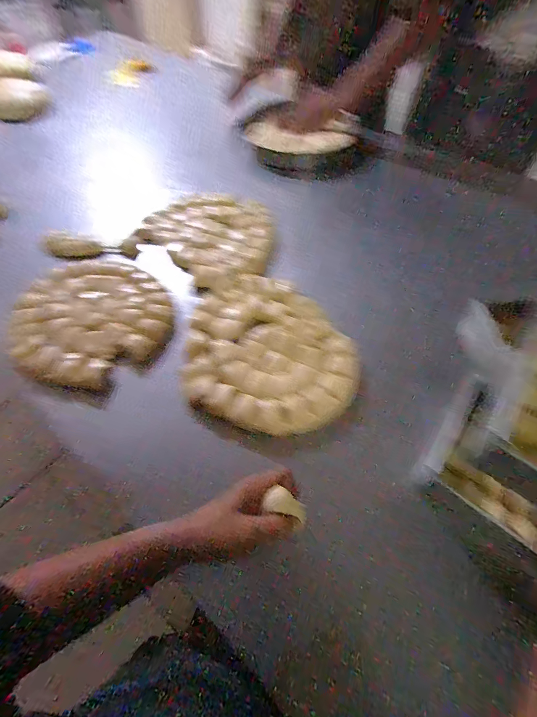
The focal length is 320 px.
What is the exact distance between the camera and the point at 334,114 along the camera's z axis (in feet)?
3.14

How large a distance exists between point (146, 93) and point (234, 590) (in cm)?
169.4

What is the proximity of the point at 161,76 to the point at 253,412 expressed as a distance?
148.8 centimetres

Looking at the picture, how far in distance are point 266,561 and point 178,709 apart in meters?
0.11

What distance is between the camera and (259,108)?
1104 millimetres

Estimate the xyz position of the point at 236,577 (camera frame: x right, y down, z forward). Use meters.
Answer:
(-0.028, 0.191, 0.280)

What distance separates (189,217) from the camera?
2.364 feet

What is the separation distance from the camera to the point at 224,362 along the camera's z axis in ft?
1.69

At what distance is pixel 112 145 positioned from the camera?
1.39m

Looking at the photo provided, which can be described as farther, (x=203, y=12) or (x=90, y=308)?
(x=203, y=12)

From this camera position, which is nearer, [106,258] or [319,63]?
[106,258]

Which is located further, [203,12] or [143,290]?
[203,12]

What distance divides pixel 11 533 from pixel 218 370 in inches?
11.90

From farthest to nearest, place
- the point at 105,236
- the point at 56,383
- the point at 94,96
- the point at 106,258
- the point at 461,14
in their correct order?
the point at 105,236 → the point at 94,96 → the point at 461,14 → the point at 106,258 → the point at 56,383

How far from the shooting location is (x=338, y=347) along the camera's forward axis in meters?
0.52

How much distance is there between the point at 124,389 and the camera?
1.649ft

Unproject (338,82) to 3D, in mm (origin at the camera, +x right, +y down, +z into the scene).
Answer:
(200, -782, 910)

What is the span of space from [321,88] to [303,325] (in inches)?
32.76

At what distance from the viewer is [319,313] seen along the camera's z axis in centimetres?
56.7

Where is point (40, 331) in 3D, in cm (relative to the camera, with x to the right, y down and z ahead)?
(-38.7, -4.6, 54.6)

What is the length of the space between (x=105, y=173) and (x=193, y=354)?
4.529 ft

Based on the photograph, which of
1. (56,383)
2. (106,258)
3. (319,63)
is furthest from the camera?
(319,63)

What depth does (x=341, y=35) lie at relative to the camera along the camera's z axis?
0.85 m
